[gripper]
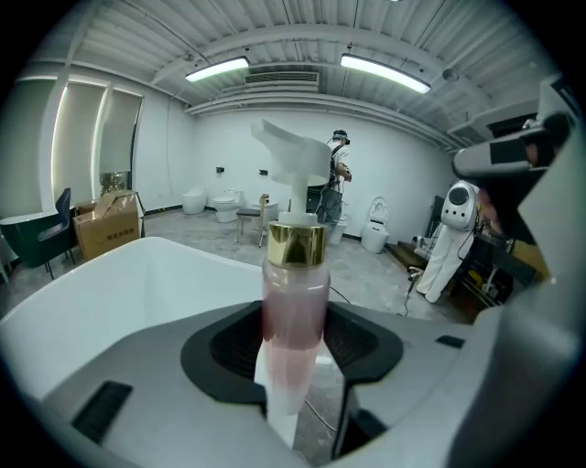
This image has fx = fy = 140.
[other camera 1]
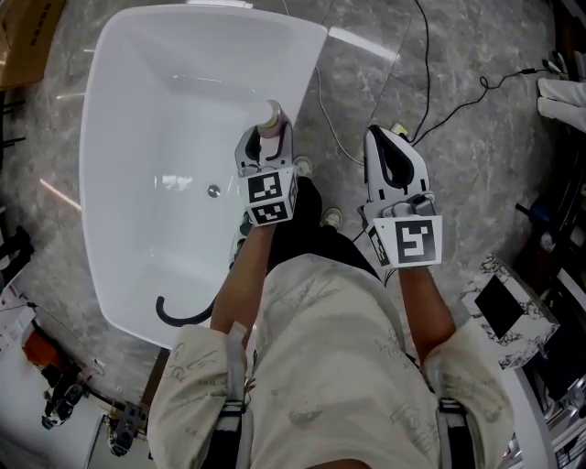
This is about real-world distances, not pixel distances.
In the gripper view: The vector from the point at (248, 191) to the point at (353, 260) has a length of 2.6 m.
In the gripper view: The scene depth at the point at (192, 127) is 2.7 m.
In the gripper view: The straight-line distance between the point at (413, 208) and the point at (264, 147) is 3.5 m.
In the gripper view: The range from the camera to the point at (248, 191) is 3.0 m.
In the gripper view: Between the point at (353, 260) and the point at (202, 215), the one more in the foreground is the point at (353, 260).
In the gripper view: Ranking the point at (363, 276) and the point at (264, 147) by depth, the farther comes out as the point at (264, 147).
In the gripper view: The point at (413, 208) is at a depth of 2.4 m.
